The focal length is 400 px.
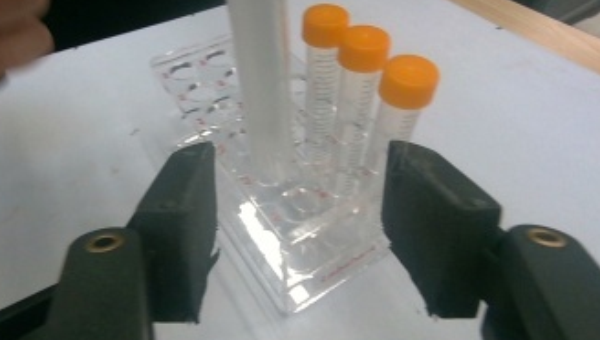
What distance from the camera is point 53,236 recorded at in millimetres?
234

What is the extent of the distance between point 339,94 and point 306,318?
4.56 inches

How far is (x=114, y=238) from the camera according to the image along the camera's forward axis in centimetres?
7.0

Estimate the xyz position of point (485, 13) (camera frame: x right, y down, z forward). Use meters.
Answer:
(0.212, -0.180, 0.474)

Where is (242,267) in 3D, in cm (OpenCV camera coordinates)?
(-3.3, 5.6, 22.5)

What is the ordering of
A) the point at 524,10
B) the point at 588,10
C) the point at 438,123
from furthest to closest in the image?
1. the point at 588,10
2. the point at 524,10
3. the point at 438,123

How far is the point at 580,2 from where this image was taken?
1592 mm

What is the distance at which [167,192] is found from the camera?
0.08 meters

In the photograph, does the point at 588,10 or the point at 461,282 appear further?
the point at 588,10

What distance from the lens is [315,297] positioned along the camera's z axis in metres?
0.21

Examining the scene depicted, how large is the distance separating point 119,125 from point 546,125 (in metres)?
0.33

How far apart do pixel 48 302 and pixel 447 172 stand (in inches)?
3.25

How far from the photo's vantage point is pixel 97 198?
0.26 meters

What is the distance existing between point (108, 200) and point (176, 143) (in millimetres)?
65

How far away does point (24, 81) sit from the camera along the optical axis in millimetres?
340

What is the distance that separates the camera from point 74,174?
0.880 ft

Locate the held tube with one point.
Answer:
(257, 68)

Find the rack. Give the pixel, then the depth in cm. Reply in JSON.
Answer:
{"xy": [300, 269], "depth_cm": 18.4}

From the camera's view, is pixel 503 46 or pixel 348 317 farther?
pixel 503 46
